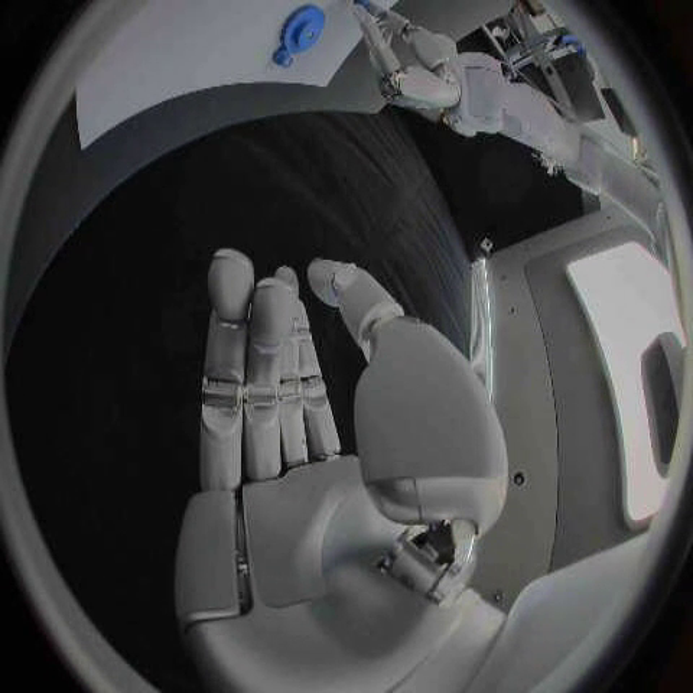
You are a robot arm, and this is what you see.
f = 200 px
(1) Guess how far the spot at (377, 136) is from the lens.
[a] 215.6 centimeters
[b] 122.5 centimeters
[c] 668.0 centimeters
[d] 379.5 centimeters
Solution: [b] 122.5 centimeters
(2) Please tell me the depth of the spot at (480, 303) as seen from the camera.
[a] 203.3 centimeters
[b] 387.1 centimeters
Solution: [a] 203.3 centimeters
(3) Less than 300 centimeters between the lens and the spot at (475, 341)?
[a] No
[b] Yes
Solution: [b] Yes
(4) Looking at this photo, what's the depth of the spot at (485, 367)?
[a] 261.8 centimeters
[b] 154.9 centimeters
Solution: [b] 154.9 centimeters
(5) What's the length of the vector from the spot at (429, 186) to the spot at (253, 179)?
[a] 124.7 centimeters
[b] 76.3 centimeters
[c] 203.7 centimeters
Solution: [c] 203.7 centimeters
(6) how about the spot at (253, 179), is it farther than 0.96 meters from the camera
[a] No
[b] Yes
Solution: [a] No
